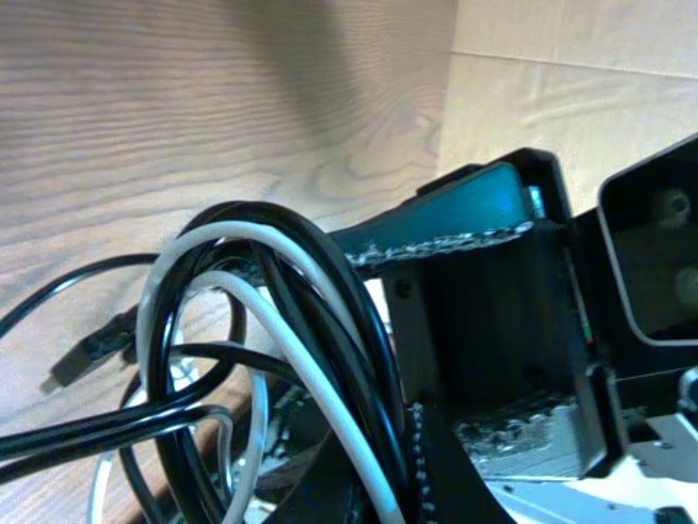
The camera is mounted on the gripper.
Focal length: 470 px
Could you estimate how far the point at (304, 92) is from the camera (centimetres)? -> 41.4 centimetres
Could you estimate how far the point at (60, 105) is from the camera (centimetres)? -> 22.7 centimetres
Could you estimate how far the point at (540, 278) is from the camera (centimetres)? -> 12.4 centimetres
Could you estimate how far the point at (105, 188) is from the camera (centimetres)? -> 25.9 centimetres
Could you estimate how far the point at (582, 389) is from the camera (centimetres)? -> 12.2 centimetres
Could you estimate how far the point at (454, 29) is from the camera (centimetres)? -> 80.4 centimetres
